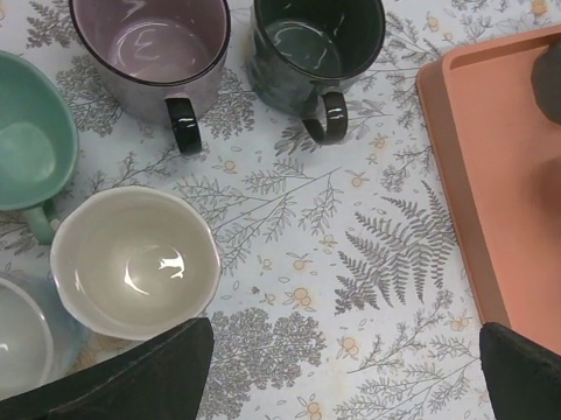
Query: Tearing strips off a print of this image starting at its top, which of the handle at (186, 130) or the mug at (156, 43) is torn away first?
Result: The mug
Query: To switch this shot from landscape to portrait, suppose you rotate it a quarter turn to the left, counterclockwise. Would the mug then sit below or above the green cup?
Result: Above
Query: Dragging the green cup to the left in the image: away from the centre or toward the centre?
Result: Away from the centre
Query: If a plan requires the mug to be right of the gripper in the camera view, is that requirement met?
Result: No
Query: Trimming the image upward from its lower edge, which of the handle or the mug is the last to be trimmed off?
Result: The mug
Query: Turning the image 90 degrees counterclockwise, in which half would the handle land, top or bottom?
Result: Bottom
